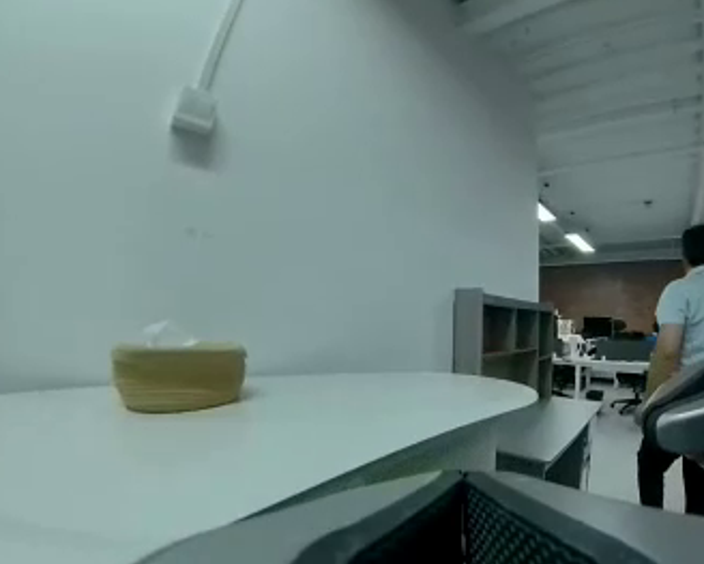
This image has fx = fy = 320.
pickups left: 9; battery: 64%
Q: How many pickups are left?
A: There are 9 pickups left.
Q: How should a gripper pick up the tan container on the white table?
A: Grip it gently by its sides, keeping it upright and clear of the tissue sticking out of the top.
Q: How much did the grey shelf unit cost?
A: Can't tell from the photo.
Q: What is the distance between the camera and the tan box seen at x=179, y=374?
A: The depth is 49 centimetres.
Q: Which object has the greater depth, the surface at x=370, y=179 or the surface at x=541, y=376?
A: Probably the surface at x=541, y=376.
Q: What's the camera's distance to the tabletop seen at x=194, y=438?
A: It's 38 centimetres away.
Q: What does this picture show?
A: It shows an office with a white rounded table holding a tan tissue holder, a grey shelf unit by the wall, and a person in a light-coloured shirt with desks beyond.
Q: From this vantage point, how far off is the surface at x=567, y=123?
A: About 226 centimetres.
